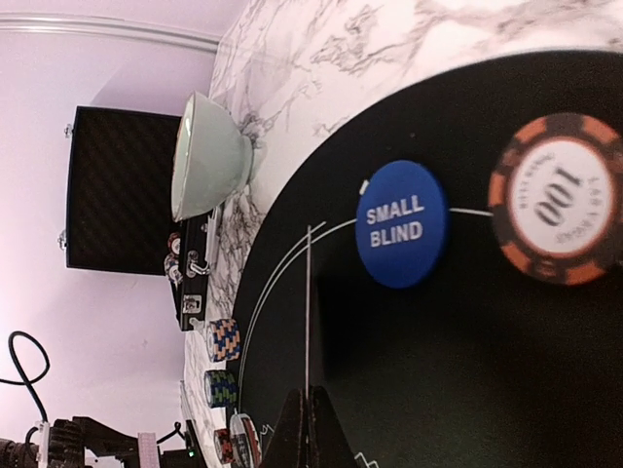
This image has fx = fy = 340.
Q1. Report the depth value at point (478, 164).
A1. 9.5 centimeters.

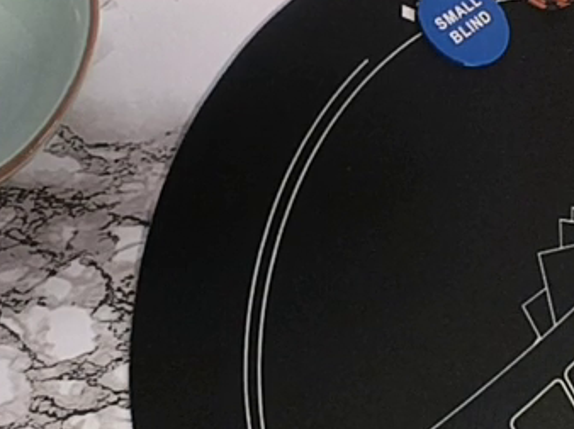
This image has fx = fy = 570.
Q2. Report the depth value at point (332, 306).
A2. 22.7 centimeters.

